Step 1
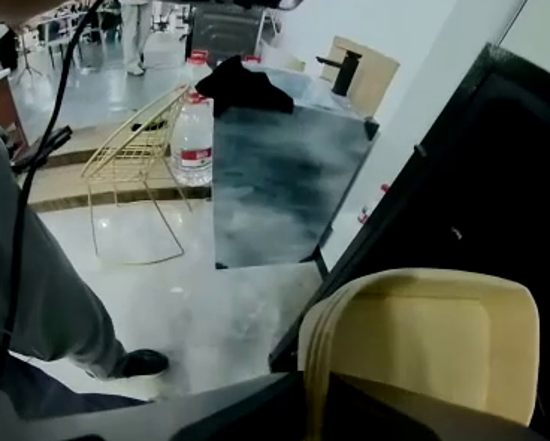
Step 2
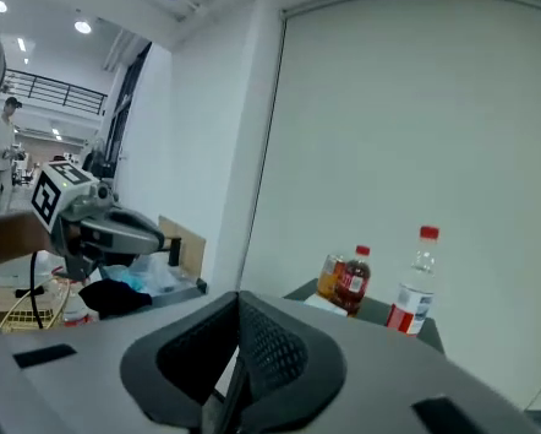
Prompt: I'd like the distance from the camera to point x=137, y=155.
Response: about 150.4 cm

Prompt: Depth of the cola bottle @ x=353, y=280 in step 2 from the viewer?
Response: about 36.7 cm

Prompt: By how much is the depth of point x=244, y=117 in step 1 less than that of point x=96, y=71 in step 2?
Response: 231.3 cm

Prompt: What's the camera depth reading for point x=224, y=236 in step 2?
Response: about 87.8 cm

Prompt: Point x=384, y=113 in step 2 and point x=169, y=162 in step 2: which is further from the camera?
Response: point x=169, y=162 in step 2

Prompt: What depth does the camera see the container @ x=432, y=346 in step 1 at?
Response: about 11.9 cm

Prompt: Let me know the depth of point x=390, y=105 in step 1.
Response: about 66.4 cm

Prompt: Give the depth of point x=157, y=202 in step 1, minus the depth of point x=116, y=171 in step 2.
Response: -60.8 cm

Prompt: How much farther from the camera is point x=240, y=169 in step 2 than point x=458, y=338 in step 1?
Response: 75.0 cm

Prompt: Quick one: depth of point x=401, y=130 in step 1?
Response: about 68.9 cm

